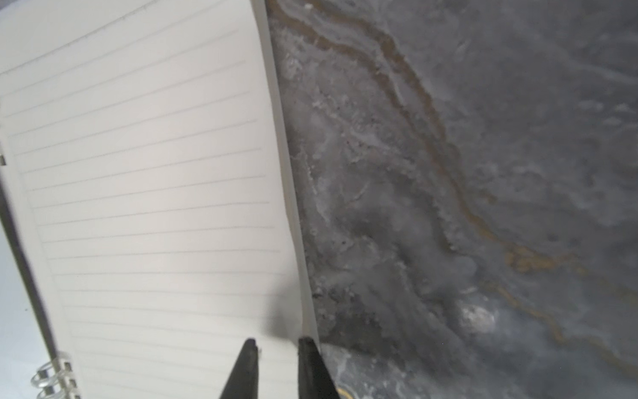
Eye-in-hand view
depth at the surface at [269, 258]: 10.2 cm
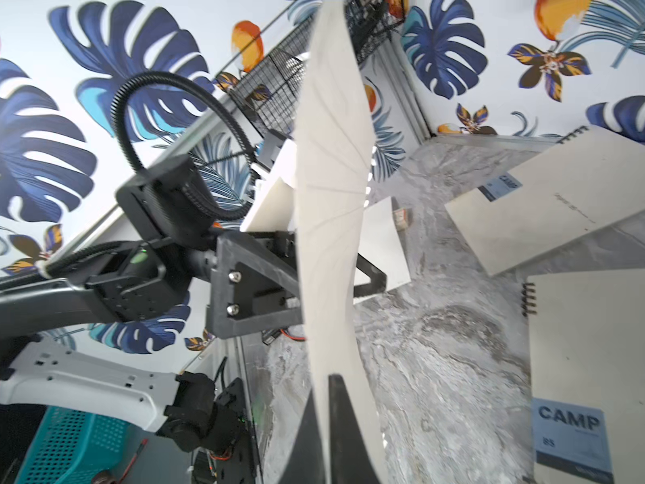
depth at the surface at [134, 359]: 71.2 cm
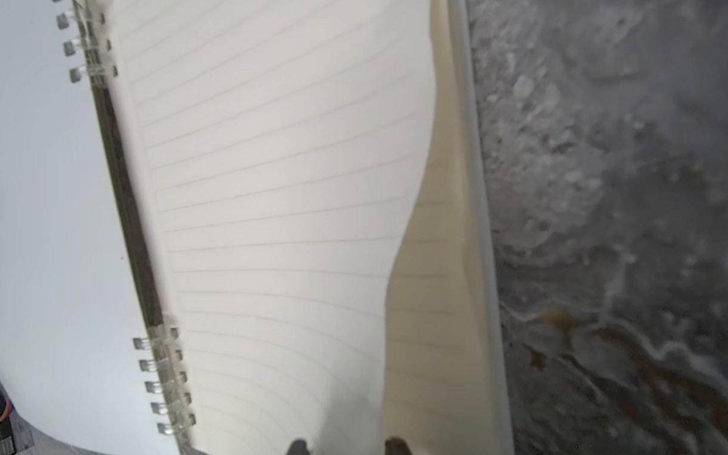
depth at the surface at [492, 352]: 9.3 cm
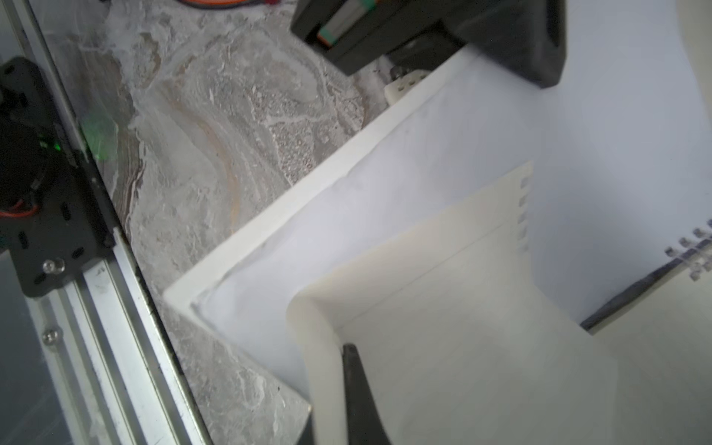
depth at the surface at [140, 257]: 20.6 cm
